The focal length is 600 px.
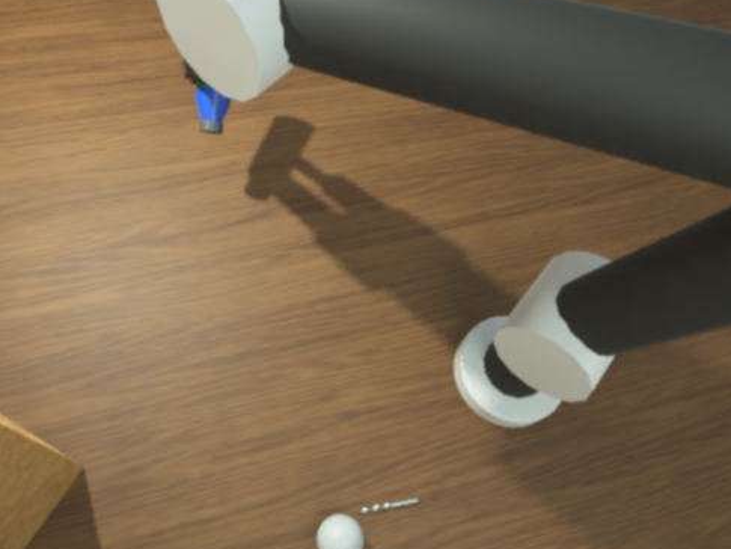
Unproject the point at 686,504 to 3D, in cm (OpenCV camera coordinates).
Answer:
(40.3, 28.9, 77.8)

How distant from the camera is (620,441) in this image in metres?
0.800

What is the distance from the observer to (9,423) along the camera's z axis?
2.218 feet

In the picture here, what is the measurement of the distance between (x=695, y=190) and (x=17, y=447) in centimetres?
101.5

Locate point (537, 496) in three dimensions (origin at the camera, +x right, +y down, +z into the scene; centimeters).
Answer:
(21.1, 27.4, 75.2)

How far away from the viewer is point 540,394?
30.43 inches

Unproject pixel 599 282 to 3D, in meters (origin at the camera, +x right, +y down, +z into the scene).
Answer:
(0.208, 0.007, 0.547)

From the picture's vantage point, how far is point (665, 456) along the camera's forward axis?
80.1 cm

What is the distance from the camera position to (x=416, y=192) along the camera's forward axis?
920 mm

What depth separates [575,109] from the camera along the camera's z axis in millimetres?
361

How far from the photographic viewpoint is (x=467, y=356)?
2.558 feet

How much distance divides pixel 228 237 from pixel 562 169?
543mm

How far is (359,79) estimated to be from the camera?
42.7 cm

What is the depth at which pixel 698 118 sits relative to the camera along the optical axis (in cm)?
33.4

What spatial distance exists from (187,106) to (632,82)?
741mm
